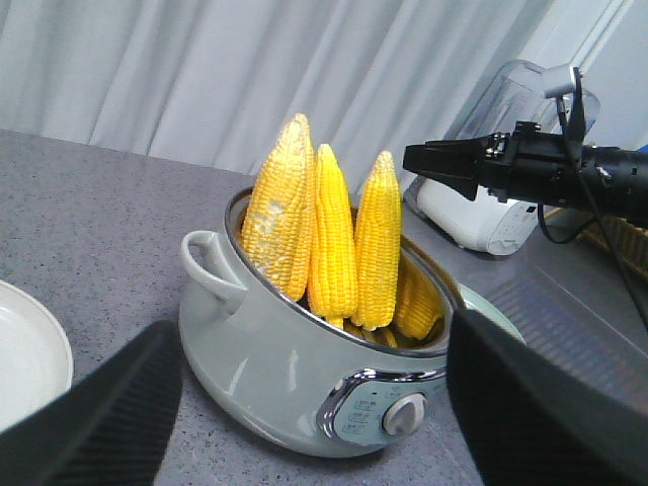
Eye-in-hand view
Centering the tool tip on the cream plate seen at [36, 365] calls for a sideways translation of 0.195m left.
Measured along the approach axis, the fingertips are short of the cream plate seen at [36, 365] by 0.203m.
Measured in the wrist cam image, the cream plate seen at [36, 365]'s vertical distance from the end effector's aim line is 0.157m down.
